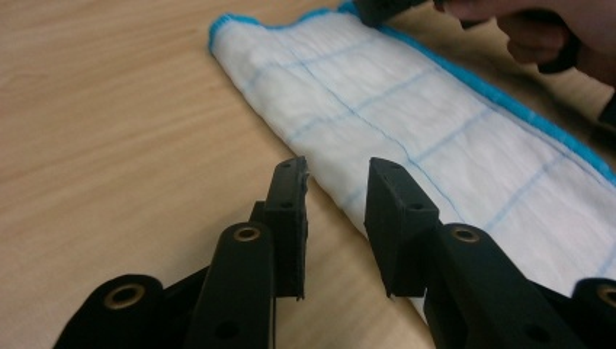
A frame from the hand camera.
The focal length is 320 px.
> For the log: distance between point (112,159) and point (288,279) (centimeters)? Number only.
11.5
> Estimate the camera's range to point (58,215). Answer in centimeters. Number only.
12.8
> Do you think point (334,208) or point (288,279) is closer to the camera?
point (288,279)
> Which is further into the scene, point (112,159) or point (403,80)?
point (403,80)
> How far off is point (41,146) from whoever took this picture (centimeters)? Number only.
14.6
> distance from camera to point (515,247) (centimeters)? Number only.
15.2
